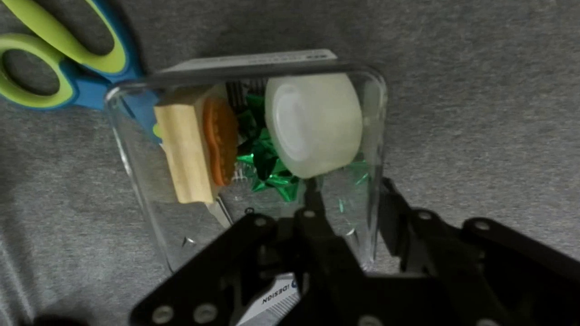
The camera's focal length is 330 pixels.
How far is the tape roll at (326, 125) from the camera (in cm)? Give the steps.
True size ≈ 4.5 cm
Edge pixels: (310, 75), (317, 175)
Size in pixels = √((317 - 310)² + (175 - 75)²) = 100 px
Distance from the camera = focal length · true size / size in pixels = 330 · 4.5 / 100 = 14.8 cm
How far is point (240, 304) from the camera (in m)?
0.104
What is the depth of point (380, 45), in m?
0.180
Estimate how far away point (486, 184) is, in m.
0.225
